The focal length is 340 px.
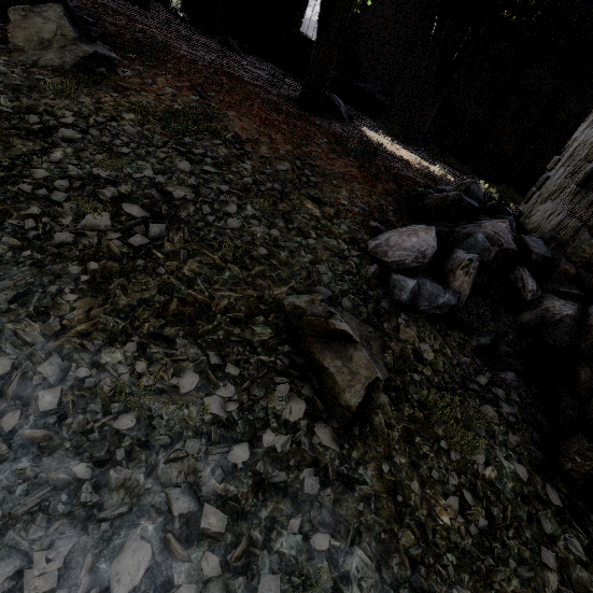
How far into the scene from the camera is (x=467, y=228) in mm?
5267

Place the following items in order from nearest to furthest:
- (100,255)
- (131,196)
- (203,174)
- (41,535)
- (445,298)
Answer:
(41,535) → (100,255) → (131,196) → (445,298) → (203,174)

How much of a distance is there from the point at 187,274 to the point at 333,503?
241cm

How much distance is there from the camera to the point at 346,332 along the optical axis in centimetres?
294

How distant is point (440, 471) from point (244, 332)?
2136 millimetres

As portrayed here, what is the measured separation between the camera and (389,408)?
326 cm

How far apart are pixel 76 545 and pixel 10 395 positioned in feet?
3.41

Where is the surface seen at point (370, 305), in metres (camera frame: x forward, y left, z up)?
(4.05, -0.88, -0.10)

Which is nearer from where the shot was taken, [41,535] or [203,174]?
[41,535]

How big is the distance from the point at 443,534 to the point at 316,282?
8.54ft

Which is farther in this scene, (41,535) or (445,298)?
(445,298)

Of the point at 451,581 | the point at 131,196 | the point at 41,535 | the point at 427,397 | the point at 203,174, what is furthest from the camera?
the point at 203,174

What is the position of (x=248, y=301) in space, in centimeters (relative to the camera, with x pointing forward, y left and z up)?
(353, 49, -6)

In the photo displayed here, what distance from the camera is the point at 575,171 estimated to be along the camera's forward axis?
6717mm

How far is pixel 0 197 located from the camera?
11.0ft

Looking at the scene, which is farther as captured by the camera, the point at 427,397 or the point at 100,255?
the point at 427,397

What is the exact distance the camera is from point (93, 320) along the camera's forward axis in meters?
2.85

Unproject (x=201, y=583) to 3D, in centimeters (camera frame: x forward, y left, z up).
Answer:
(202, 55, -168)

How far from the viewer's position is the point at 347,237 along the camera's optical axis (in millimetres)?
4876

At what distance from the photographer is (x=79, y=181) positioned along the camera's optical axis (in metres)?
3.78

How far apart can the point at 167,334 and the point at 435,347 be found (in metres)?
2.95

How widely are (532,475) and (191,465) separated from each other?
3.18 m

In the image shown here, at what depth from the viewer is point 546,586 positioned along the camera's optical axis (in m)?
2.67
